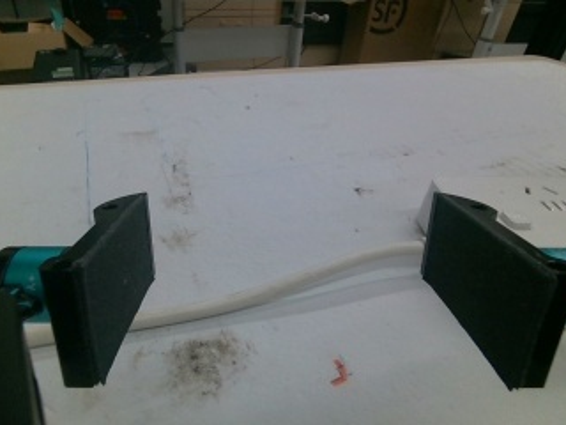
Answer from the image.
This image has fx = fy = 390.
Operator: How far is point column 62, row 77 located from point column 536, row 174?
1) 144 centimetres
2) 66 centimetres
Robot: 1
Operator: Depth reading at point column 154, row 193?
1) 43 centimetres
2) 24 centimetres
3) 13 centimetres
4) 8 centimetres
Robot: 2
Operator: How far back from the lens is point column 536, row 174?
1) 17 centimetres
2) 31 centimetres
Robot: 2
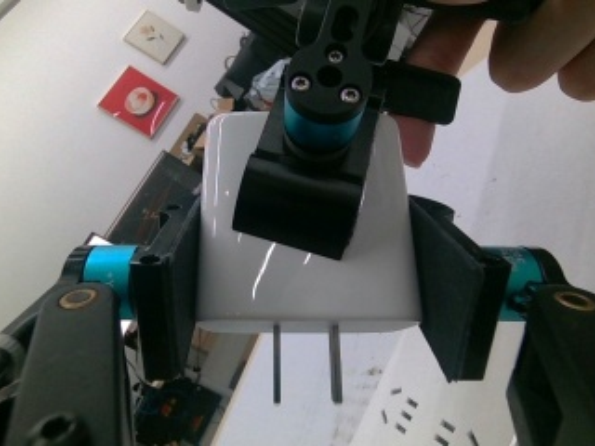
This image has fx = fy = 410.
Operator: How far is point column 129, row 132 located from point column 2, row 164?
1) 44 centimetres
2) 91 centimetres
Robot: 2
Operator: Depth reading at point column 79, row 231?
1) 978 centimetres
2) 150 centimetres
3) 524 centimetres
4) 281 centimetres
Robot: 4
Operator: How far back from the lens is point column 97, row 242?
1) 171 centimetres
2) 84 centimetres
Robot: 1
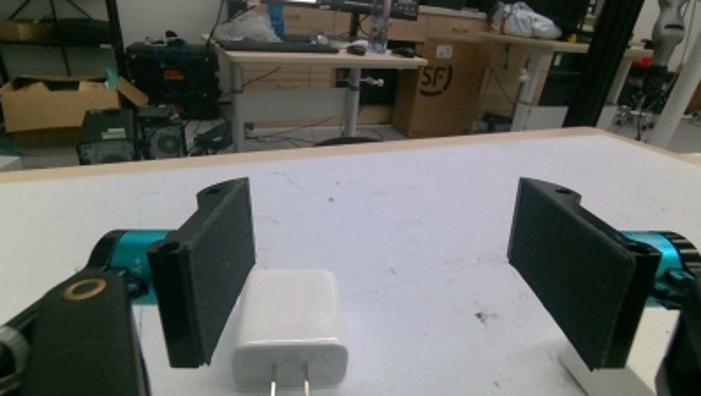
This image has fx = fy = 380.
Operator: How far is point column 441, row 39 located from point column 597, row 384?
1) 451 centimetres
2) 1433 centimetres
3) 253 centimetres
4) 804 centimetres
Robot: 3
Operator: Depth reading at point column 661, row 203?
1) 71 centimetres
2) 131 centimetres
3) 38 centimetres
4) 21 centimetres
Robot: 3
Operator: How far back from the lens is point column 9, row 97?
1) 297 centimetres
2) 108 centimetres
3) 179 centimetres
Robot: 3
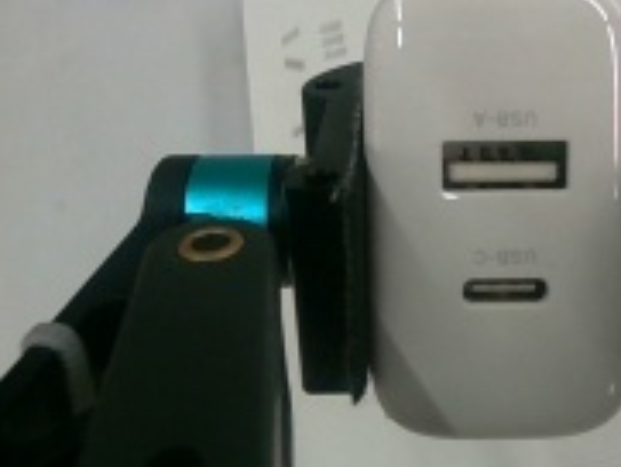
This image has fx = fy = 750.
Operator: How far is point column 351, row 310 located from point column 84, row 128?
1) 38 centimetres
2) 23 centimetres
Robot: 2
Operator: Depth reading at point column 114, row 46?
1) 63 centimetres
2) 32 centimetres
Robot: 2
Operator: How far back from the lens is point column 351, row 310?
1) 9 centimetres
2) 81 centimetres
3) 39 centimetres
4) 19 centimetres
Robot: 1
